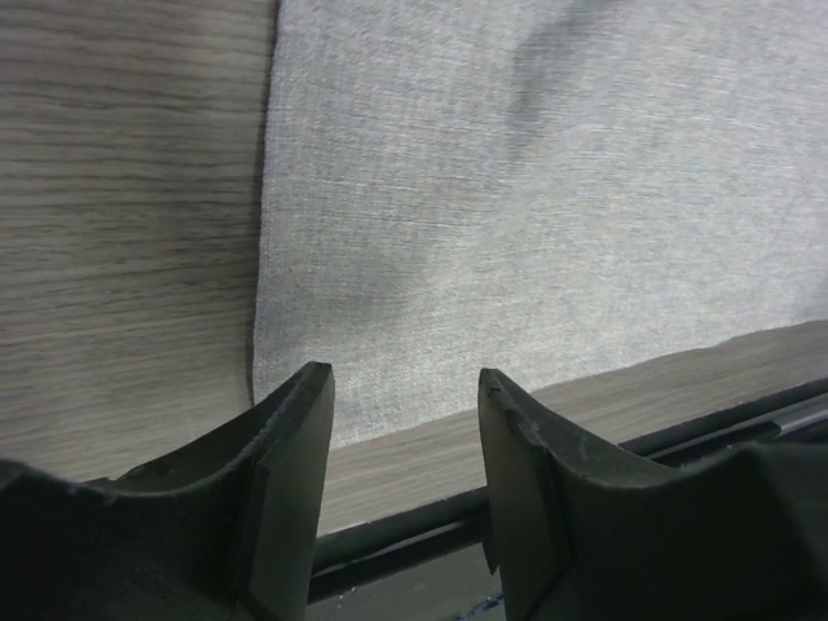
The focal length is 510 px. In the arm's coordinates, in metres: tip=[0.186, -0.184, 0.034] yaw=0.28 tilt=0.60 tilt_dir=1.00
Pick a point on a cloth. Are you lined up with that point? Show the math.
Cloth: pixel (545, 190)
Going straight down, the gripper lands at: (369, 336)
Gap right in the image: about 0.067 m
Gap up in the image: about 0.041 m
Image right, in the arm's axes = (cos(yaw), sin(yaw)) = (cos(0.28), sin(0.28)) = (0.961, 0.276)
Image up, in the arm's axes = (-sin(yaw), cos(yaw)) = (-0.276, 0.961)
Move = gap right * image right + gap up * image up = 0.067 * (0.961, 0.276) + 0.041 * (-0.276, 0.961) = (0.053, 0.058) m
New position = tip + move = (0.186, -0.184) + (0.053, 0.058) = (0.239, -0.126) m
Distance to move = sqrt(0.053^2 + 0.058^2) = 0.079 m
Lined up (within 0.02 m)? 0.079 >= 0.02, so no
